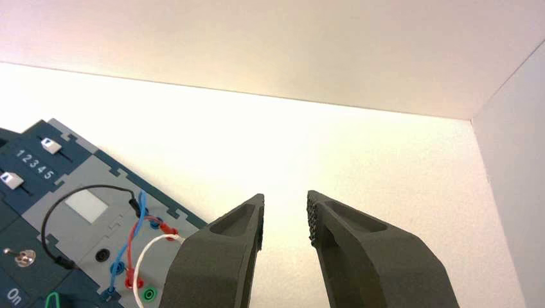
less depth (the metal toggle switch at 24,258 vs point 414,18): the metal toggle switch at 24,258
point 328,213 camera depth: 0.108 metres
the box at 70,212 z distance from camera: 0.315 metres
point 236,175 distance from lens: 0.436 metres
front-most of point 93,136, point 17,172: point 17,172
